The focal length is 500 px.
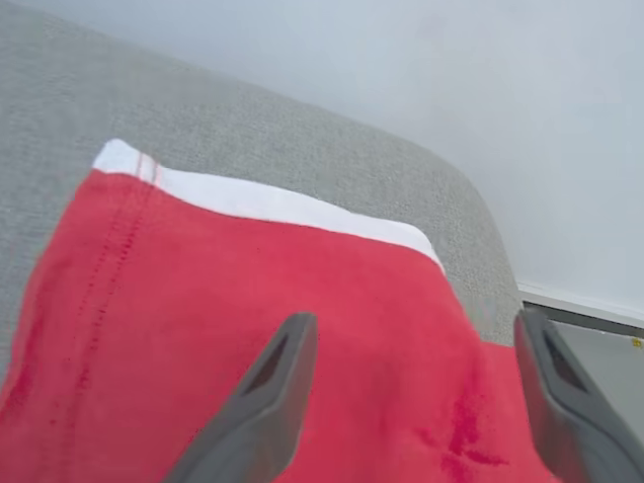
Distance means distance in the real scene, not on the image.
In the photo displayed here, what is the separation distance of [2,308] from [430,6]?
1.288 feet

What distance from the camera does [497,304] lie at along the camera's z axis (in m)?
0.317

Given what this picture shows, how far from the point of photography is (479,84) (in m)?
0.491

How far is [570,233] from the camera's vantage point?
2.083 feet

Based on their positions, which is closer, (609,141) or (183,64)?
(183,64)

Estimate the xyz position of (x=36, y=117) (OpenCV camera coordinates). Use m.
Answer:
(-0.124, -0.053, 0.260)

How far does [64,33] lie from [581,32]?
406 mm

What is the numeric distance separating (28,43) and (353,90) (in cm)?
27.6

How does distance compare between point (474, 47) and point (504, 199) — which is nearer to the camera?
point (474, 47)

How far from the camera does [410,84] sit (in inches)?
19.53

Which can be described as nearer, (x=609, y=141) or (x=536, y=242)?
(x=609, y=141)

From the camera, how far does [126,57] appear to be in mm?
324

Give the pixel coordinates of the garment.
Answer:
[391,285]

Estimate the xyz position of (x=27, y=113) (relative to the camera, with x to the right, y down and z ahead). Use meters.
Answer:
(-0.128, -0.055, 0.260)

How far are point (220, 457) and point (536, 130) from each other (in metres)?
0.535

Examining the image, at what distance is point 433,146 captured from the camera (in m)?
0.543

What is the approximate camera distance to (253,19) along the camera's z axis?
0.464m

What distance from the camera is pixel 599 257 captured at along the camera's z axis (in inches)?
26.31
